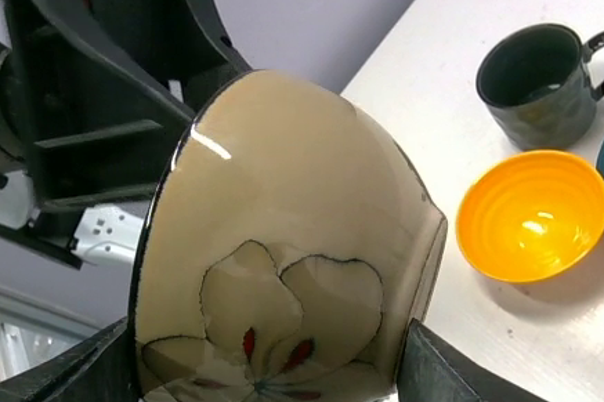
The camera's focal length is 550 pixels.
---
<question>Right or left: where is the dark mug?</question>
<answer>right</answer>
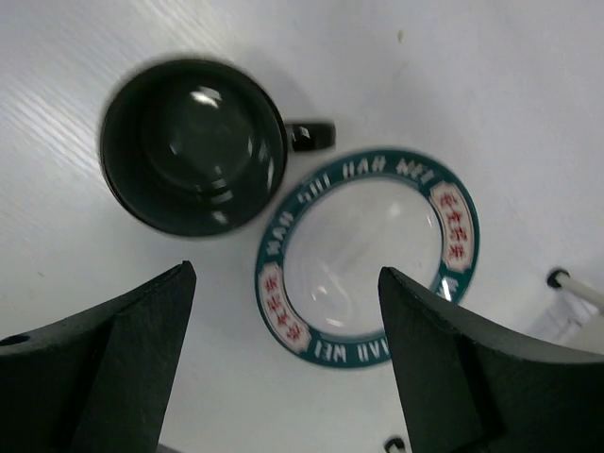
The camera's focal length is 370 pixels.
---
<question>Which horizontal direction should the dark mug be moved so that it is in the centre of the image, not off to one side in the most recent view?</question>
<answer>right</answer>
